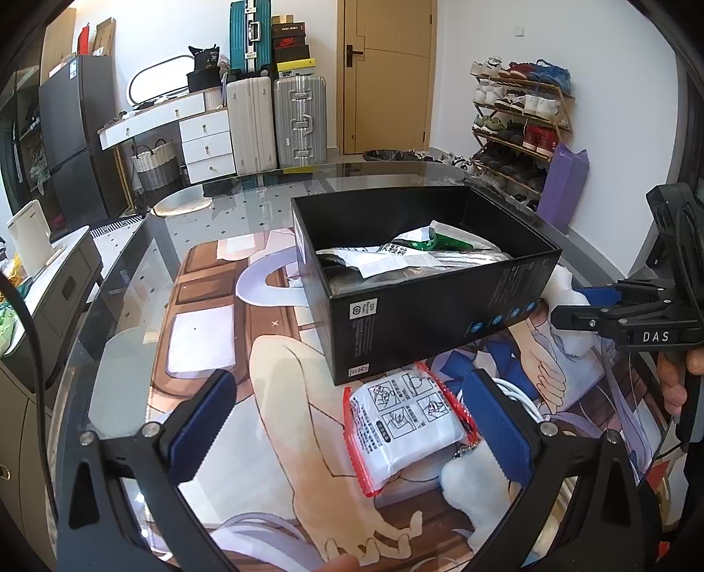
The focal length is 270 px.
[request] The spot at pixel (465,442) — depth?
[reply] 4.6 inches from the camera.
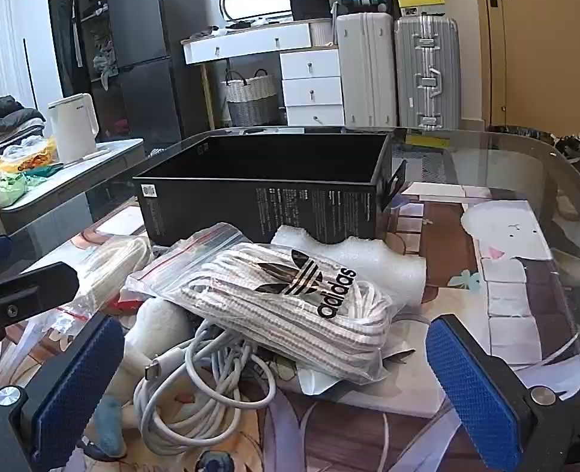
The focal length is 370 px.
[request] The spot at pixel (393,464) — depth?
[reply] 5.0 inches from the camera.
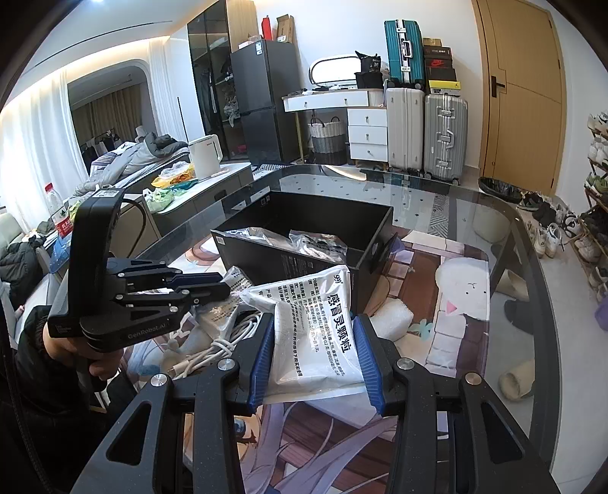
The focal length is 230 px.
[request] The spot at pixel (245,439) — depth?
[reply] 5.5 inches from the camera.
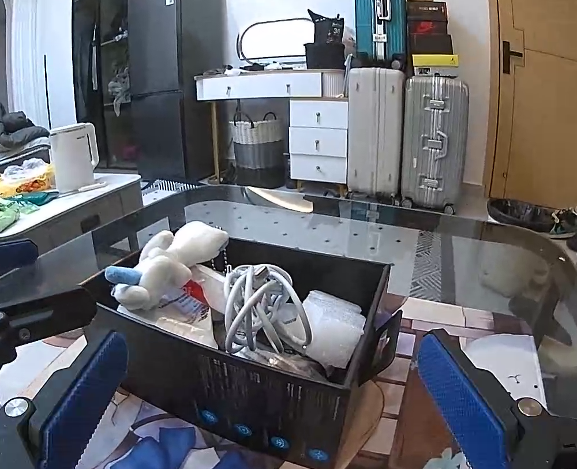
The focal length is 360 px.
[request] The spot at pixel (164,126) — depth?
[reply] 89.6 inches from the camera.
